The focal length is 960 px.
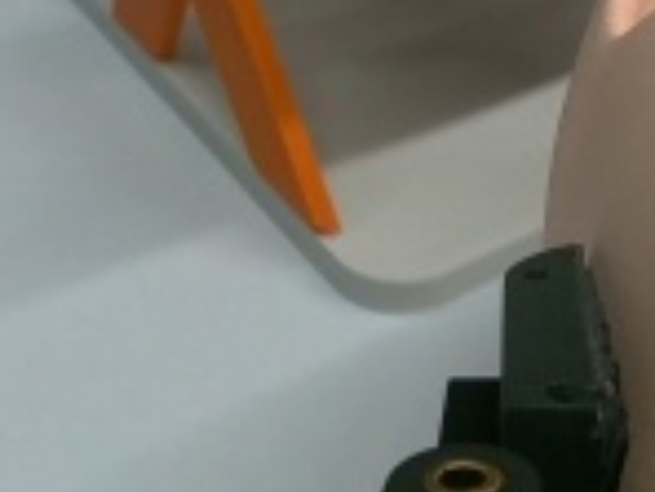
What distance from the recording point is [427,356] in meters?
0.254

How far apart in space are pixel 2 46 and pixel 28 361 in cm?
16.1

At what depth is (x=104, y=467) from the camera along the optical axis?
0.235m

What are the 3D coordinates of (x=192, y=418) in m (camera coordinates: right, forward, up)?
(-0.031, 0.244, -0.042)

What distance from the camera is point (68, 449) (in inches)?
9.48

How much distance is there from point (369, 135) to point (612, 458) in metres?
0.246

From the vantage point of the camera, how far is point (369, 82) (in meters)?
0.340

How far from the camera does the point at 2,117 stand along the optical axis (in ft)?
1.137

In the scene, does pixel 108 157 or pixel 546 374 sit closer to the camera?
pixel 546 374

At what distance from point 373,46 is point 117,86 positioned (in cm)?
9.0

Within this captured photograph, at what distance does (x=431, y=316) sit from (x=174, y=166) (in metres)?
0.104

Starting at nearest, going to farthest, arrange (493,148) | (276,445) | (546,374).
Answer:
(546,374) → (276,445) → (493,148)

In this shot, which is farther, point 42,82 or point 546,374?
point 42,82

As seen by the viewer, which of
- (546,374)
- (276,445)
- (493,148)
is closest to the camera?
(546,374)

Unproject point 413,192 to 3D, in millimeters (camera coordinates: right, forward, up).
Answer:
(27, 292, 16)

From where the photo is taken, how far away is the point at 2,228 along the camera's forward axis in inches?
11.92

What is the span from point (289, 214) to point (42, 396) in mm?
81

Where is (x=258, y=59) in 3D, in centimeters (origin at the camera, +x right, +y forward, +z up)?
(-1.7, 26.6, 4.9)

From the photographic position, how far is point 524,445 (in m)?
0.075

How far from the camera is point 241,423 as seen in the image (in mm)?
242

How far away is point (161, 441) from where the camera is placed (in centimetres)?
24.0

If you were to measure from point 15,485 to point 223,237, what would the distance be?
0.091m
